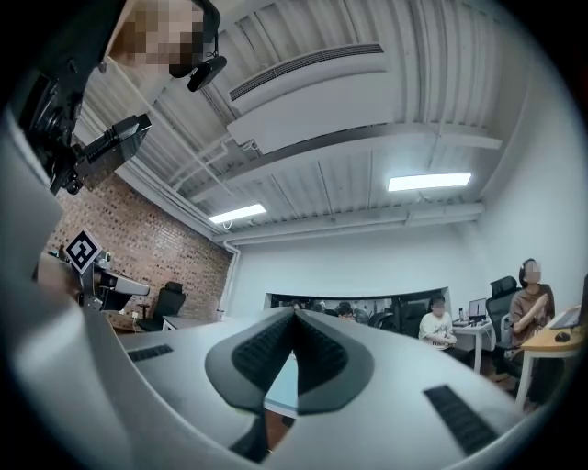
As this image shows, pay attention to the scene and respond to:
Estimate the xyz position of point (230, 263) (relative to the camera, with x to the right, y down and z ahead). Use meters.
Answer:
(-1.666, 0.777, 3.358)

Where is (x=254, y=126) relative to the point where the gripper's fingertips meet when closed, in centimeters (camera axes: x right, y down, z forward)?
(-38.1, -108.7, 99.7)

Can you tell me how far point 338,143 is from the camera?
1.223 m

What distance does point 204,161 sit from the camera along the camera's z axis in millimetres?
1709

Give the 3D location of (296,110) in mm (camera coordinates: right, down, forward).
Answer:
(15, -1075, 971)

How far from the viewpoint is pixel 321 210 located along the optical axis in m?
2.630

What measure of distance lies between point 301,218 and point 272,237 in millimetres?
689

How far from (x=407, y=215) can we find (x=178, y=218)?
3884mm

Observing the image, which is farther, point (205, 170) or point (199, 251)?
point (199, 251)

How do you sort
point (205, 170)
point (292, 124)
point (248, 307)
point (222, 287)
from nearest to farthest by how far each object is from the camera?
point (292, 124)
point (205, 170)
point (248, 307)
point (222, 287)

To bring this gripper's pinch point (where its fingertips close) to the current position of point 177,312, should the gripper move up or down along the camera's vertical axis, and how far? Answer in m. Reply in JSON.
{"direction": "down", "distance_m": 1.156}

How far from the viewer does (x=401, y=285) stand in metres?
1.898

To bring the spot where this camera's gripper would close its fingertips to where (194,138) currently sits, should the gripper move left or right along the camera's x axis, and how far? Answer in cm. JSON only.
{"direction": "left", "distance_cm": 133.2}

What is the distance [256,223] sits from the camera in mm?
3159

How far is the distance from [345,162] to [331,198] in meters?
0.725

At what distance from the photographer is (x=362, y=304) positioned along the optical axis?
2.138 m

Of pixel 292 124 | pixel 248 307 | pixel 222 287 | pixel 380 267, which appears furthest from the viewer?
pixel 222 287

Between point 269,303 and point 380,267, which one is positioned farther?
point 269,303

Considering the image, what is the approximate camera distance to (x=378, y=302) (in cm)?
205.1

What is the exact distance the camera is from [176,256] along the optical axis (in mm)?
2167

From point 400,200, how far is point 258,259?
10.401ft

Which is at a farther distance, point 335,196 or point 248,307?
point 248,307

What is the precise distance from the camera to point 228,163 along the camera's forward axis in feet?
5.901

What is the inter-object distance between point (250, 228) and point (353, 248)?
219.8 cm

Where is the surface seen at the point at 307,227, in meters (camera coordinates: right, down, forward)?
(0.215, -0.114, 2.320)

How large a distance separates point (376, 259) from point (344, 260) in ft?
1.865

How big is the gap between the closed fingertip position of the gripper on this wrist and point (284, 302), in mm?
2934
